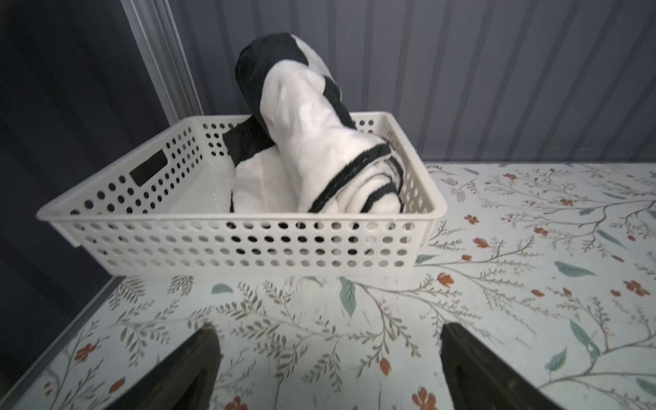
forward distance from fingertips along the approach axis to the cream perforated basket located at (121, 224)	10.1 cm
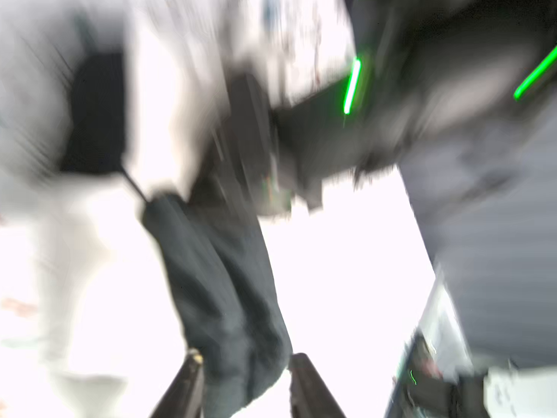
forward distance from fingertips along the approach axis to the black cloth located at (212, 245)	8.8 cm
